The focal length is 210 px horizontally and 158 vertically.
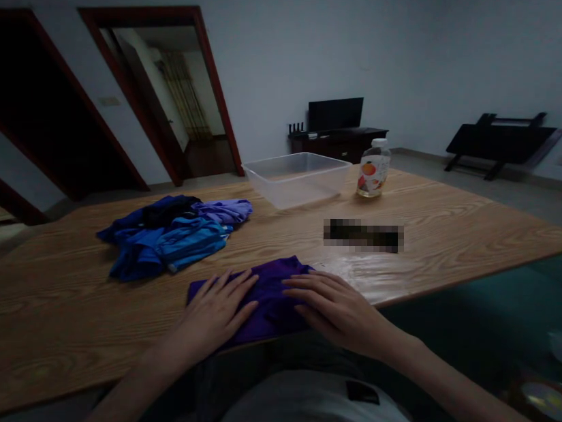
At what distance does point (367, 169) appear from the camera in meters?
0.653

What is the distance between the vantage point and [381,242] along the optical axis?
0.452 m

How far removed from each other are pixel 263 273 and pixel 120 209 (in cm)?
68.2

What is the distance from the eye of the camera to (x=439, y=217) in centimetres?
56.8

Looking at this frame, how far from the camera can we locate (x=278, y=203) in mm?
709

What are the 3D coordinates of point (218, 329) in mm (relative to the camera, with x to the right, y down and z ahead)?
(-84, 213, 281)

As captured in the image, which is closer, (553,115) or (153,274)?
(153,274)

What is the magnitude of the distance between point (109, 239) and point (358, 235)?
697 millimetres

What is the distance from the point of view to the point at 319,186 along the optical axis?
0.823 metres

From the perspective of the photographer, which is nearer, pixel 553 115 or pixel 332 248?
pixel 332 248

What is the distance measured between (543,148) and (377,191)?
2222mm

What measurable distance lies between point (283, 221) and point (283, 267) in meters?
0.223

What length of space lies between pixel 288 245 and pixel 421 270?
0.282 metres

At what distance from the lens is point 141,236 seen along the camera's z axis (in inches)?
18.31

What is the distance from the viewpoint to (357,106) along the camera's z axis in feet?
8.425

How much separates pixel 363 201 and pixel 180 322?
2.051ft

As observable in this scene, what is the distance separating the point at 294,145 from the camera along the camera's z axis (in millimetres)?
2642

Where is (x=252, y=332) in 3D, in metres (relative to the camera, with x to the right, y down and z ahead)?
(-0.044, 0.249, 0.321)

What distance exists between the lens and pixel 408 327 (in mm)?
596

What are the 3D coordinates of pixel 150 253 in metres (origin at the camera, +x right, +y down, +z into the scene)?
(-0.278, 0.119, 0.443)
